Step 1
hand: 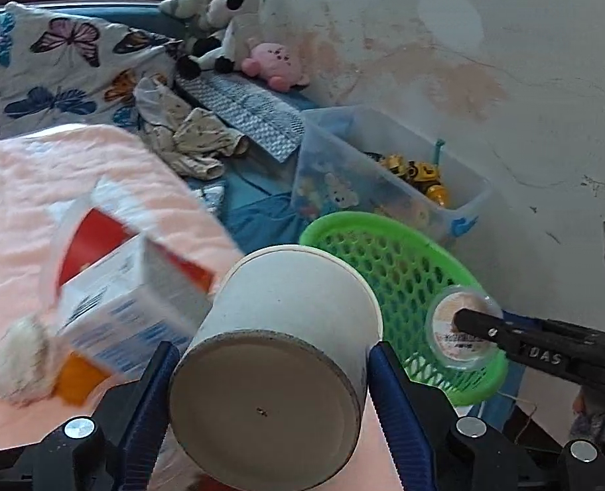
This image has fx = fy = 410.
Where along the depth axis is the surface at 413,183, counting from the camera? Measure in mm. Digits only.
901
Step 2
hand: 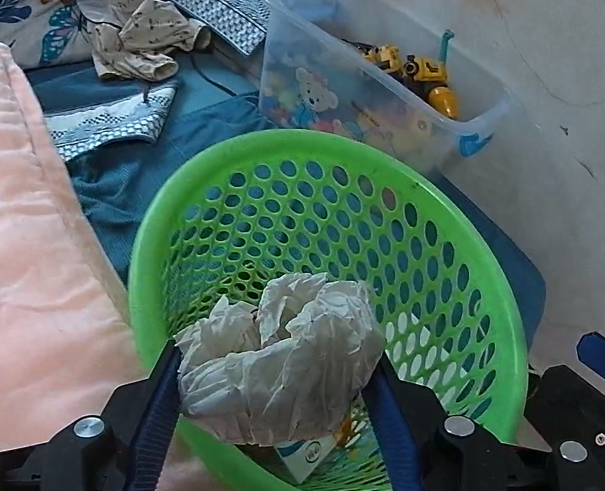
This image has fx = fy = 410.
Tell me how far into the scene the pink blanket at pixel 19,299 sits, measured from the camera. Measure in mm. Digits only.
172
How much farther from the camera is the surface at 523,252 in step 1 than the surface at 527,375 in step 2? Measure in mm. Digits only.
702
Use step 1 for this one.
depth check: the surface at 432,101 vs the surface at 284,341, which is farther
surface at 432,101
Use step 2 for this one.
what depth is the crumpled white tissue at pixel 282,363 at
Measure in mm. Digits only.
101
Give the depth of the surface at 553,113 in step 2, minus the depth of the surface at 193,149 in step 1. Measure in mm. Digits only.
-412
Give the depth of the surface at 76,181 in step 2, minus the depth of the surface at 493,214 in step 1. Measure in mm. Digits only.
-398
